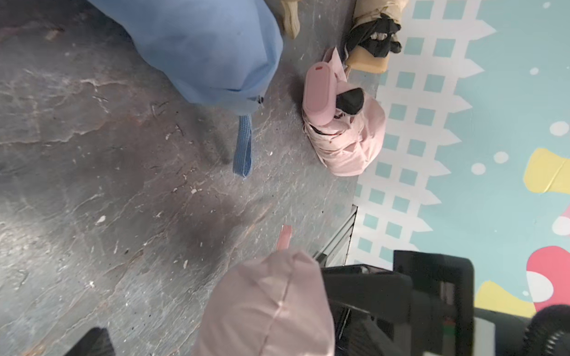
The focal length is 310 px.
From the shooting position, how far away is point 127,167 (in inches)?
6.04

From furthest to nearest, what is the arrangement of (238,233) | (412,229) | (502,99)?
1. (412,229)
2. (502,99)
3. (238,233)

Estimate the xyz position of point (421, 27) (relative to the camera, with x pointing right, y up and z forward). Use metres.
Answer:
(0.249, 0.265, 0.635)

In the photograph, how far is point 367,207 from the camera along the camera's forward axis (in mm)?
762

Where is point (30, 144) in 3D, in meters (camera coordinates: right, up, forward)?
(-0.102, 0.013, 0.107)

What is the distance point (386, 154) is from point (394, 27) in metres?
0.35

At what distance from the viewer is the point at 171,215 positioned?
0.20 metres

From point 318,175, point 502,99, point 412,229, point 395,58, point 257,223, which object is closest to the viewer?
point 257,223

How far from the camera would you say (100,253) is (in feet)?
0.49

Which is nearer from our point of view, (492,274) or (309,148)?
(309,148)

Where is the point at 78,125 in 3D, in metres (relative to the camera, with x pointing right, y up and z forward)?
(-0.092, 0.022, 0.123)

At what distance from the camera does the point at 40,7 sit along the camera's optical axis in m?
0.10

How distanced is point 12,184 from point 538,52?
0.72m

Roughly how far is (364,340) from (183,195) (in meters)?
0.14

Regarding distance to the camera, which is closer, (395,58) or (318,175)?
(318,175)

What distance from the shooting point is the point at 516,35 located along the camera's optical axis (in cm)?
58.4

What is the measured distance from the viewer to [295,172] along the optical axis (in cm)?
37.3

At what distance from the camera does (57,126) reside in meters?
0.12

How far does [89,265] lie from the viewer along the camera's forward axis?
0.15m

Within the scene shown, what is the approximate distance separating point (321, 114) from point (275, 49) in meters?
0.14

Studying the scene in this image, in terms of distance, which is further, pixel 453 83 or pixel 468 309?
pixel 453 83

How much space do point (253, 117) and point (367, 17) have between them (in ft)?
0.75

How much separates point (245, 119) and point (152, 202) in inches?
3.09
